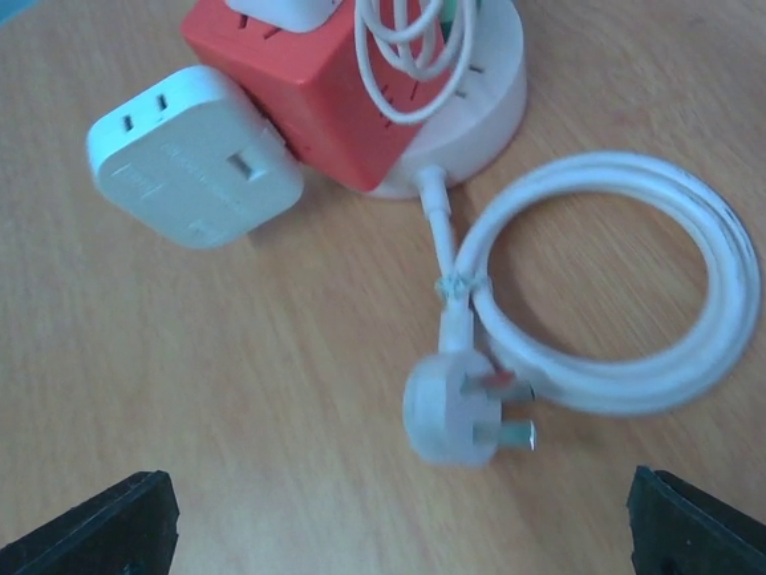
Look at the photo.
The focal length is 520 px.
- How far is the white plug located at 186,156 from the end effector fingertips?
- 131 millimetres
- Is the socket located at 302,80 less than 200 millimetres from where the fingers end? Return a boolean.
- True
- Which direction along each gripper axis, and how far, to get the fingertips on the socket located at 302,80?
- Left by 27 millimetres / up by 68 millimetres / forward by 84 millimetres
